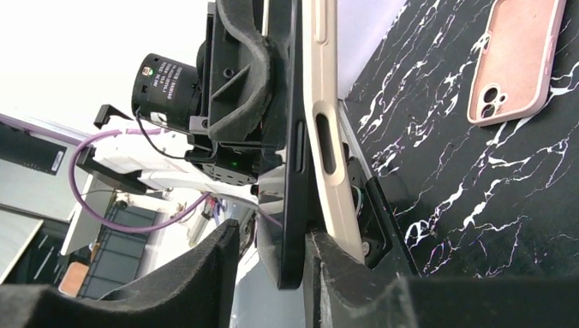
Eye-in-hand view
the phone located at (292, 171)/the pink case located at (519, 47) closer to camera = the phone
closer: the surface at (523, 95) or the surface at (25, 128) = the surface at (523, 95)
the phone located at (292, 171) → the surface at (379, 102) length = 49.2 cm
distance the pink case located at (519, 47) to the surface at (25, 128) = 81.1 cm
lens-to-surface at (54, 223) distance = 288.5 cm
